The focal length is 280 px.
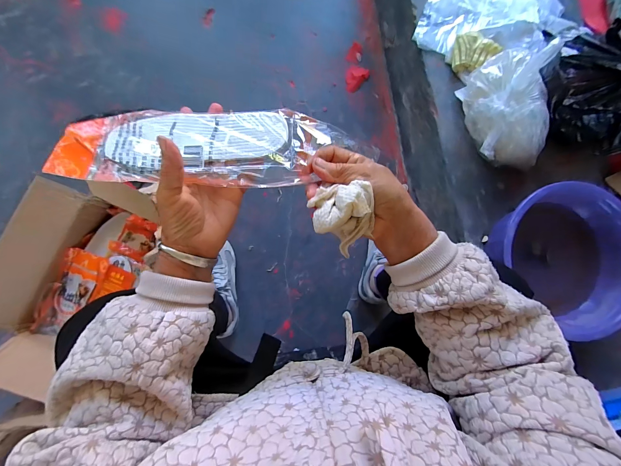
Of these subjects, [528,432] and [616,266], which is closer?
[528,432]

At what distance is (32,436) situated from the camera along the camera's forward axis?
209mm

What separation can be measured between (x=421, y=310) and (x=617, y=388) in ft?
2.48

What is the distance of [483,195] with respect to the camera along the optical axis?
24.28 inches

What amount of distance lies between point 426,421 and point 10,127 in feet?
3.67

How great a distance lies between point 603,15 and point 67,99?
51.77 inches

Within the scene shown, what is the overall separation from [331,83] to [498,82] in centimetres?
41.8

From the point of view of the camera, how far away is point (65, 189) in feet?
1.66

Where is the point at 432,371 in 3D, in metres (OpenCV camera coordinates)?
(0.139, 0.159, 0.316)

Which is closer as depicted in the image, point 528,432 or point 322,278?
point 528,432

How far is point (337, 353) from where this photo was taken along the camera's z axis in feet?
2.14

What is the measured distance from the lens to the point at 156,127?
27.6cm

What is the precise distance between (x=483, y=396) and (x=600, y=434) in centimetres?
6.9

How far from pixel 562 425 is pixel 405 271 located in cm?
15.1

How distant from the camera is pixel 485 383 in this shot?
243mm

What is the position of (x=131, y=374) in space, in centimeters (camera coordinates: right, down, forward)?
(-14.3, 11.3, 22.1)

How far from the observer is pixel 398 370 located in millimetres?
343

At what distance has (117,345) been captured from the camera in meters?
0.22

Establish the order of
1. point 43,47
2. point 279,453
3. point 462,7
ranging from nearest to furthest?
point 279,453, point 462,7, point 43,47

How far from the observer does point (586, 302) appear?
22.27 inches

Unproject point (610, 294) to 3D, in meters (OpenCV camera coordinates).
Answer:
(0.591, 0.122, 0.542)

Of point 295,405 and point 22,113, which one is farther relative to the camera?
point 22,113

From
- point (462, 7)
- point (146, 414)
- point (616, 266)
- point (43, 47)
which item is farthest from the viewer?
point (43, 47)
